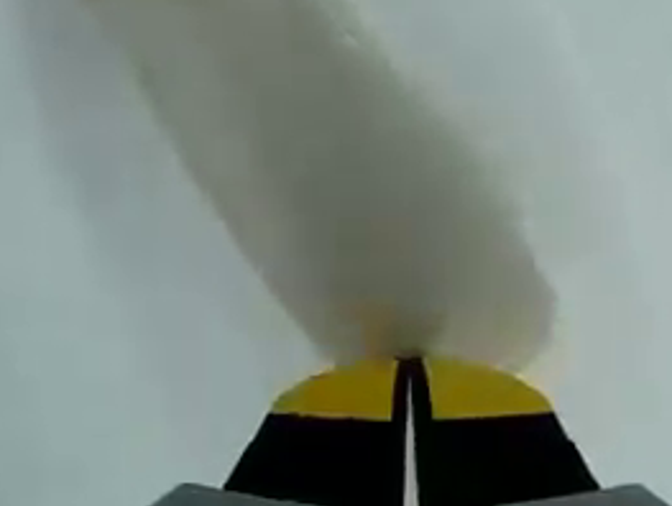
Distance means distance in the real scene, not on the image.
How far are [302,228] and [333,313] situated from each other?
2.6 cm

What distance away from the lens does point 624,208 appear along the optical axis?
0.455 feet

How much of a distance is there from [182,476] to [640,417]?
158 millimetres

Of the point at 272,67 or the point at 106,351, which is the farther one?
the point at 106,351

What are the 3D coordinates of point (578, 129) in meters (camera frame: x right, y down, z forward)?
(0.067, -0.033, 0.137)

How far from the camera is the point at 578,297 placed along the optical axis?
14.6 centimetres

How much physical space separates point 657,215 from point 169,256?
0.485 feet

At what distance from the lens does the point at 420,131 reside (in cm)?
14.4

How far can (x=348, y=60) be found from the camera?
144 millimetres

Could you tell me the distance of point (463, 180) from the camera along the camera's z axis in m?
0.145

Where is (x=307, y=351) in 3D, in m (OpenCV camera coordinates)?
(-0.009, 0.030, 0.164)

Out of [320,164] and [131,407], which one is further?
[131,407]

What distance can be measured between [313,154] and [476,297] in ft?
0.203

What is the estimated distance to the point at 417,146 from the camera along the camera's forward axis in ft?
0.477

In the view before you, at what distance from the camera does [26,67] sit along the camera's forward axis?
0.164 meters

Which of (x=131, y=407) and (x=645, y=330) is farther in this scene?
(x=131, y=407)

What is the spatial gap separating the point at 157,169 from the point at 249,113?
0.116ft

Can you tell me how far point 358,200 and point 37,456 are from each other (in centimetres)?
18.4

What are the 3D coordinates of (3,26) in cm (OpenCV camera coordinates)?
(-12.9, -7.5, 16.3)

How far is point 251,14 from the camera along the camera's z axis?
0.478 feet

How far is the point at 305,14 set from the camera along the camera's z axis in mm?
143
